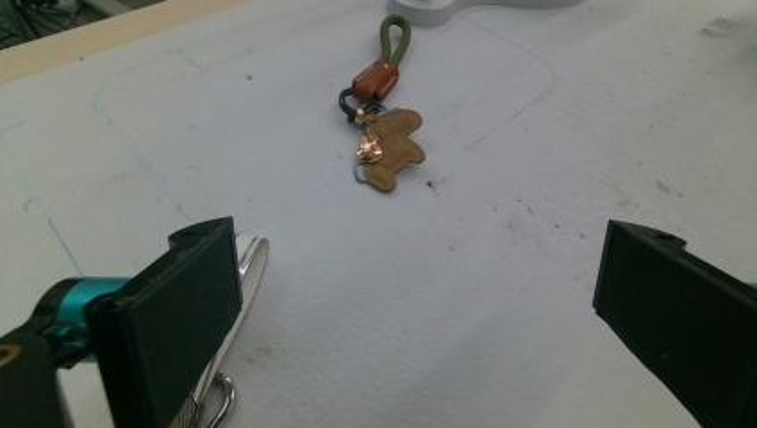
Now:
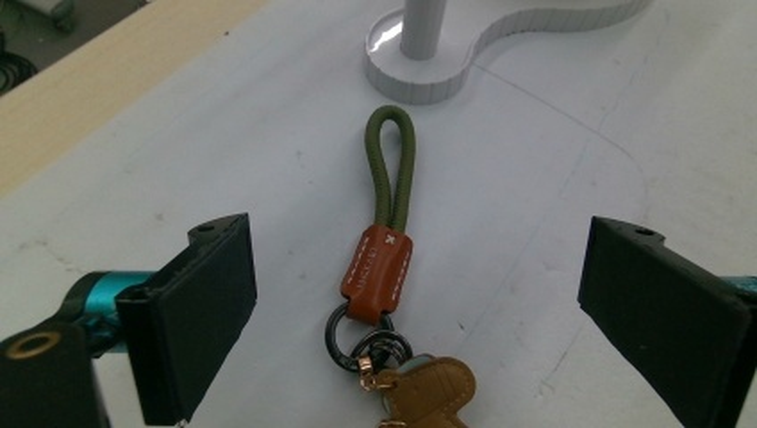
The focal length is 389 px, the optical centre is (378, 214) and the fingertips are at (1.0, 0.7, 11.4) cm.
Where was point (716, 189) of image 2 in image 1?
[600, 86]
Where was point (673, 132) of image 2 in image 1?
[579, 59]
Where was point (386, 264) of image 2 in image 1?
[381, 74]
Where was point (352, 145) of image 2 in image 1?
[371, 36]
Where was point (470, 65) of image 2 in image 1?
[454, 11]
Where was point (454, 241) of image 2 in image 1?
[425, 83]
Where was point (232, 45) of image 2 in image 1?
out of view
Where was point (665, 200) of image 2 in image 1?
[564, 86]
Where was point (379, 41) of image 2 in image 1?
out of view
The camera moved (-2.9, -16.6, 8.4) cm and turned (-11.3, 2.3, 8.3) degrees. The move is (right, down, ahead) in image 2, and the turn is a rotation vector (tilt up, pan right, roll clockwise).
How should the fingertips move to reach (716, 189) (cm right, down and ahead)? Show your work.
Match in image 1: (600, 86)
Lens distortion: small
With the camera's turn undone = (600, 86) rotated by (11.3, -2.3, -8.3) degrees = (572, -35)
Shift in y = -35 - 189 = -224 px
Pixels from centre = -35 - 214 = -249 px
Depth = (focal length * move down - pixels from centre * move ahead) / shift = (389 * (-16.6) - (-249) * 8.4) / (-224) = (-6457.4 - (-2091.6)) / (-224) = -4365.8 / (-224) = 19.5 cm
Right of the camera ≈ 17.1 cm
Down from the camera ≈ -1.2 cm
From the fingertips = (right, down, depth) - fingertips = (17.1, -1.2, 19.5) - (1.0, 0.7, 11.4) = (16.1, -1.9, 8.1) cm
Between the fingers? no
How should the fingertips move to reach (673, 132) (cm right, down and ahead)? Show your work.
Match in image 1: (579, 59)
Lens distortion: small
With the camera's turn undone = (579, 59) rotated by (11.3, -2.3, -8.3) degrees = (549, -65)
Shift in y = -65 - 132 = -197 px
Pixels from centre = -65 - 214 = -279 px
Depth = (focal length * move down - pixels from centre * move ahead) / shift = (389 * (-16.6) - (-279) * 8.4) / (-197) = (-6457.4 - (-2343.6)) / (-197) = -4113.8 / (-197) = 20.9 cm
Right of the camera ≈ 16.1 cm
Down from the camera ≈ -4.4 cm
From the fingertips = (right, down, depth) - fingertips = (16.1, -4.4, 20.9) - (1.0, 0.7, 11.4) = (15.1, -5.1, 9.5) cm
Between the fingers? no
